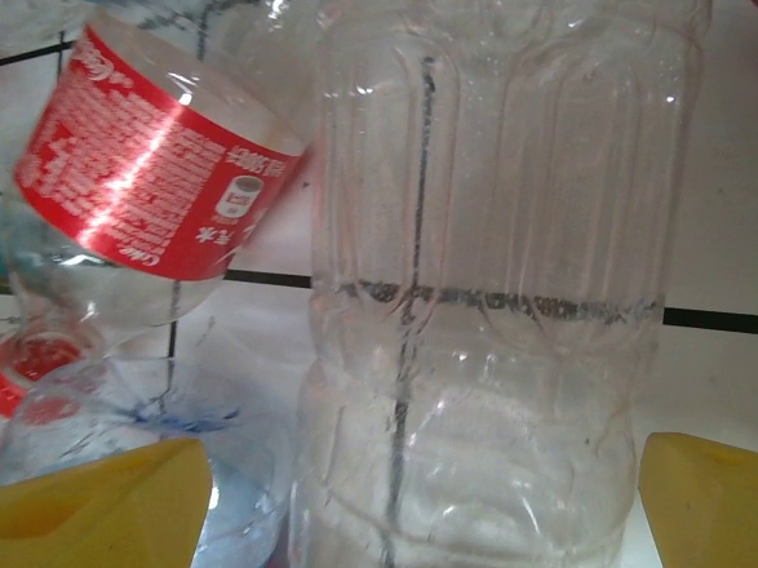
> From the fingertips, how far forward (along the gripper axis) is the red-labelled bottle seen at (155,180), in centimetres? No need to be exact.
5
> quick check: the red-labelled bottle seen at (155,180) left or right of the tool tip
left
